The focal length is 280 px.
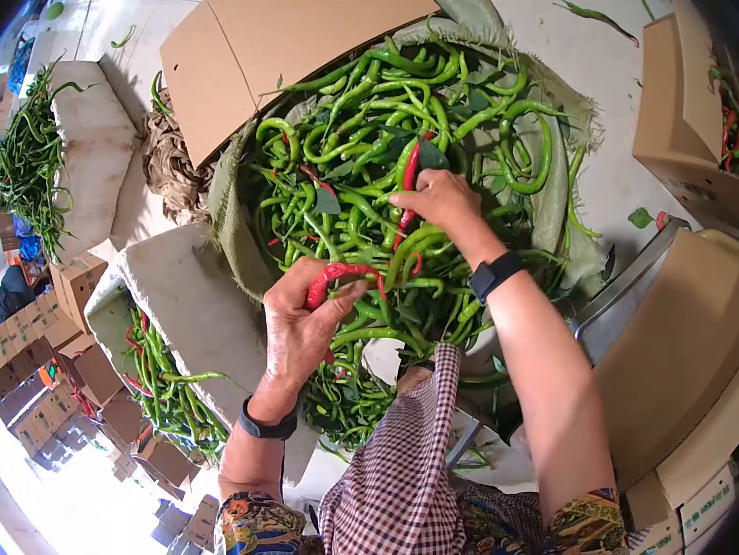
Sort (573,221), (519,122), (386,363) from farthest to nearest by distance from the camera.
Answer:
(386,363) > (573,221) > (519,122)

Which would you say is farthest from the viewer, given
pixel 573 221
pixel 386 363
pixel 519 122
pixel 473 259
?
pixel 386 363

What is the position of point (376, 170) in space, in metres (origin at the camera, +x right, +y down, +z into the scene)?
(0.012, -0.184, 0.465)

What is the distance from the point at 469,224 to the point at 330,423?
59.2cm

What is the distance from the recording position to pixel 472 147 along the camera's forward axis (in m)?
0.393

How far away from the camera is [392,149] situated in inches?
14.82

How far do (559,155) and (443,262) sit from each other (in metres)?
0.252

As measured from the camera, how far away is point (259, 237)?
476 millimetres

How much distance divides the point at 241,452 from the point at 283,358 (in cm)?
14.3

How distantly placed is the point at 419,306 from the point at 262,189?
34.0 centimetres

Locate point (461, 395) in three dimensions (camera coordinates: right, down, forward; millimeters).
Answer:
(205, 260, 564)

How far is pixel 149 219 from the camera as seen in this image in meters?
0.581

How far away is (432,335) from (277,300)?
0.300 meters

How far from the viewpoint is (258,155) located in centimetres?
43.3

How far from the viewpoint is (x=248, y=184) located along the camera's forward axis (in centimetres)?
47.2

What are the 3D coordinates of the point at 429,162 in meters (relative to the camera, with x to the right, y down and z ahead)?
(0.080, -0.153, 0.350)

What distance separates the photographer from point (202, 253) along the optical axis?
1.587 ft

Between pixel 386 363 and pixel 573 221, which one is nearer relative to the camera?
pixel 573 221

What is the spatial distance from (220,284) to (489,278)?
467 mm

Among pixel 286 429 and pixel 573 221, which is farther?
pixel 573 221

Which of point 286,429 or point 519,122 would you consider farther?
point 519,122

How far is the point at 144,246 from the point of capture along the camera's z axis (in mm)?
410

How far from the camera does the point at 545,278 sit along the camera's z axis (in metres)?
0.441
